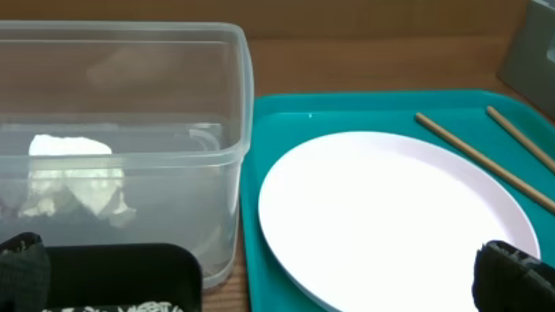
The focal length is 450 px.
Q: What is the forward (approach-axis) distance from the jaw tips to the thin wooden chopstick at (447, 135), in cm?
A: 28.8 cm
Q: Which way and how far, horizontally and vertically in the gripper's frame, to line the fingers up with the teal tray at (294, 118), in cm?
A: right 3.0 cm, down 13.8 cm
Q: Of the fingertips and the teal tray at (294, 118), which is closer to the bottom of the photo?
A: the fingertips
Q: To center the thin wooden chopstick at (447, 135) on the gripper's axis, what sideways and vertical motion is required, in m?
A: right 0.171 m, down 0.140 m
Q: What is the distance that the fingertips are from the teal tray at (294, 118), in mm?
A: 347 mm
